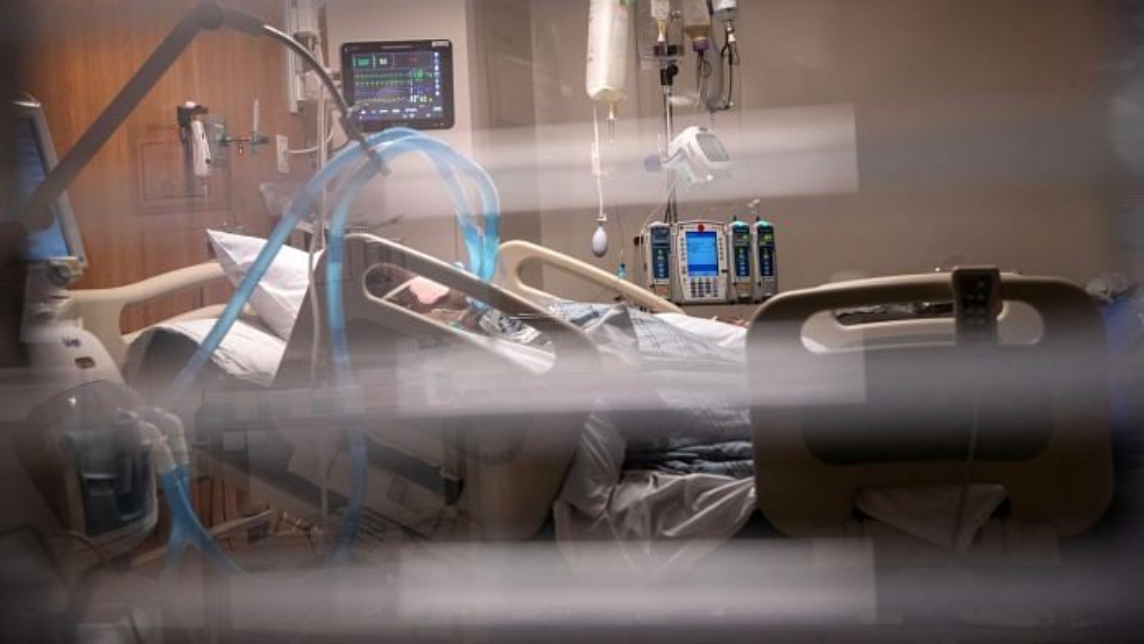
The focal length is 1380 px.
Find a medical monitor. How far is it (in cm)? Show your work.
Pixel: (27, 179)
Opposite edges: (20, 99), (66, 285)
Size in pixels = √((66 - 20)² + (285 - 99)²) = 192 px
Physical size ≈ 35.6 cm
Depth = focal length × physical size / size in pixels = 1380 × 35.6 / 192 = 255.9 cm
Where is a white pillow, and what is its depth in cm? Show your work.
Pixel: (272, 285)
Opposite edges: (219, 230), (296, 317)
Size in pixels = √((296 - 219)² + (317 - 230)²) = 116 px
Physical size ≈ 25.8 cm
Depth = focal length × physical size / size in pixels = 1380 × 25.8 / 116 = 306.9 cm
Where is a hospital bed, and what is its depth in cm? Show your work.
Pixel: (835, 406)
Opposite edges: (79, 299), (1107, 431)
Size in pixels = √((1107 - 79)² + (431 - 299)²) = 1036 px
Physical size ≈ 175.3 cm
Depth = focal length × physical size / size in pixels = 1380 × 175.3 / 1036 = 233.5 cm
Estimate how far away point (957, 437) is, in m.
2.318
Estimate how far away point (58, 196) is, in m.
2.566
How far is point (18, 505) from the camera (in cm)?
246.4
